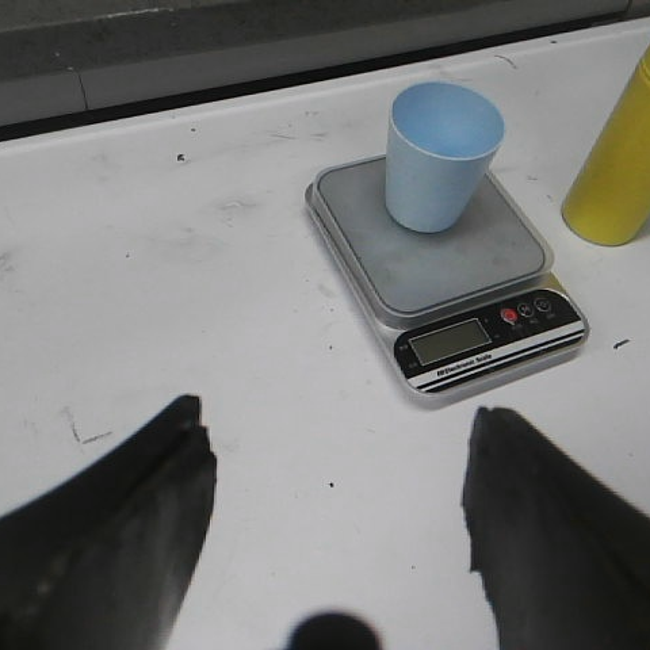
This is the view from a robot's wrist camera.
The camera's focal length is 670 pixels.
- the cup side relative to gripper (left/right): right
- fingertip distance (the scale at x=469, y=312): 35.5 cm
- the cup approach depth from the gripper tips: 37.1 cm
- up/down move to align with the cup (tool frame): 1.3 cm up
